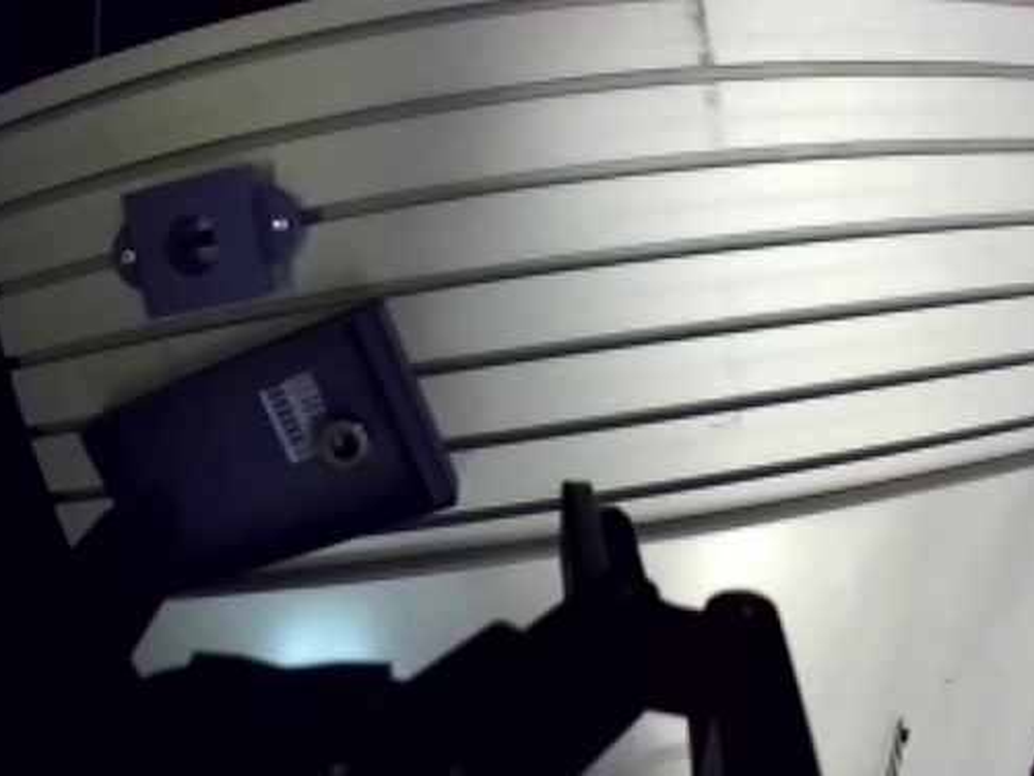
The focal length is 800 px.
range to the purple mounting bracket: 0.41 m
